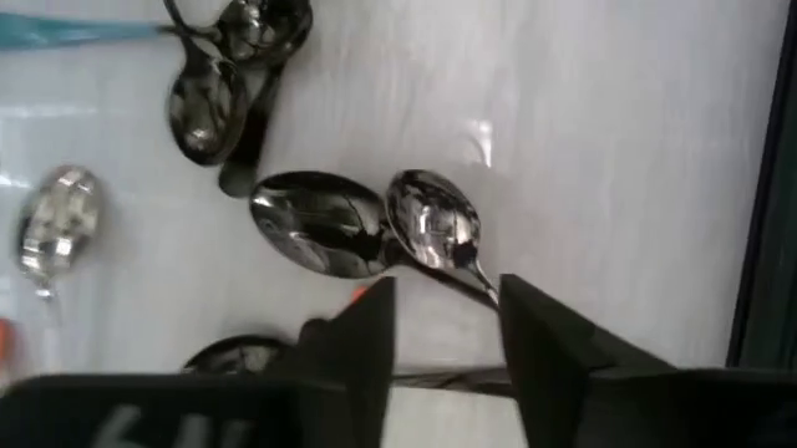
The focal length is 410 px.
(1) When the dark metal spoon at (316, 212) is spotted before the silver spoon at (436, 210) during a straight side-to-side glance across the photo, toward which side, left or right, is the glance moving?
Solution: right
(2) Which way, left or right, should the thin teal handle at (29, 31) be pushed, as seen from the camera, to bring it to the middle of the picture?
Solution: right
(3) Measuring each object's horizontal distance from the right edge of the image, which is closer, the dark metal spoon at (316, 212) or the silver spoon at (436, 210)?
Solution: the silver spoon
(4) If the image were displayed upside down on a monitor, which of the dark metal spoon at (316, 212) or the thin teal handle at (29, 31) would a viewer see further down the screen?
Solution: the thin teal handle
